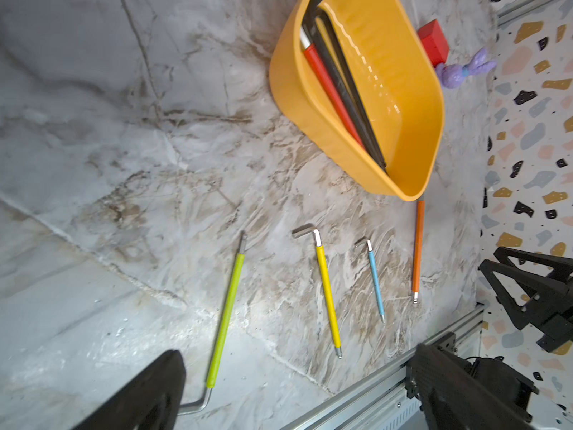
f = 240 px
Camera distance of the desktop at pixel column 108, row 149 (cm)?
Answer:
19 cm
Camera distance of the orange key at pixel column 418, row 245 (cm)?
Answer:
42 cm
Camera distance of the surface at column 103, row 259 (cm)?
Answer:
19 cm
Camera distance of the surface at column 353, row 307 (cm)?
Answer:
34 cm
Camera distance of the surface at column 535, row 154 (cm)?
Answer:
57 cm
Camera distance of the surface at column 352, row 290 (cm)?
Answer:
34 cm
